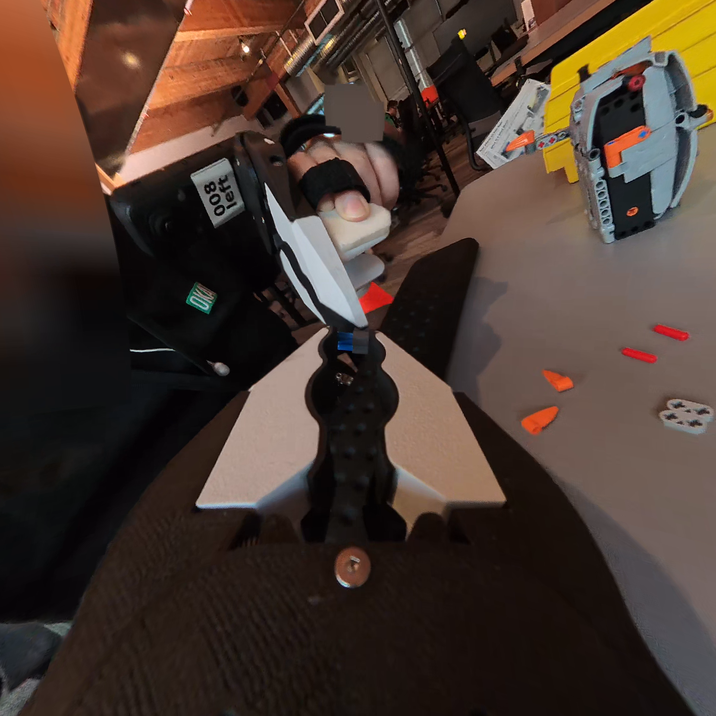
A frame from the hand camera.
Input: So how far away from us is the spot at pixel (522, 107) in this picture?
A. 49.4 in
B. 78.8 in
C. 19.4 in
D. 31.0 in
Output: A
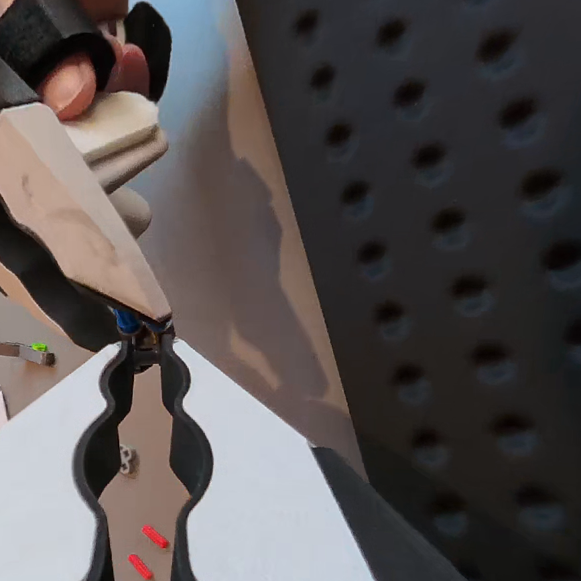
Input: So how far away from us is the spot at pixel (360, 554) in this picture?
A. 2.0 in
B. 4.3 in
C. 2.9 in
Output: C
